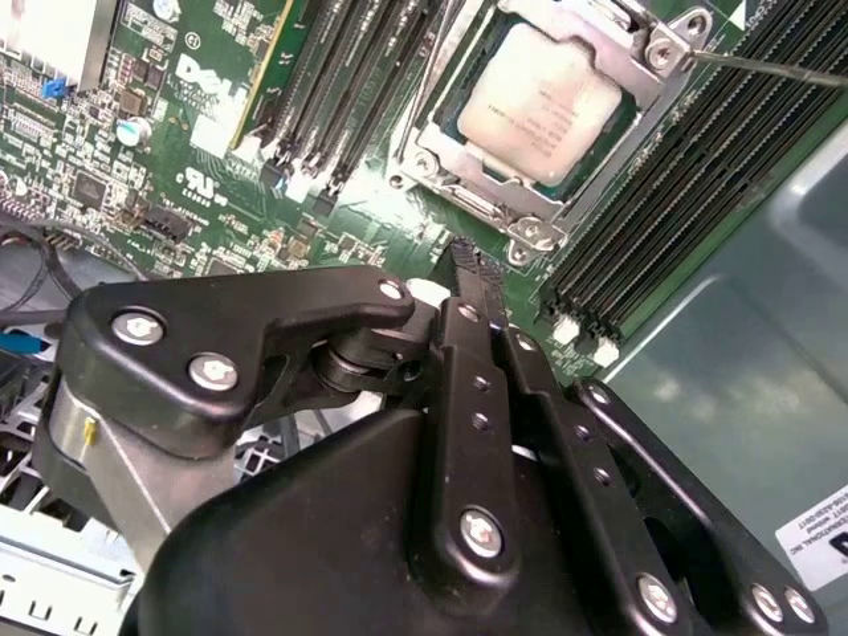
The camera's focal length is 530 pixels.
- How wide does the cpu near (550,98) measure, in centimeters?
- 4.4 cm
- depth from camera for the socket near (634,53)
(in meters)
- 0.167 m
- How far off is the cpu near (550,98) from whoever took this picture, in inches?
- 6.7 in
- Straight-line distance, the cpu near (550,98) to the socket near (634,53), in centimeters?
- 3.0 cm
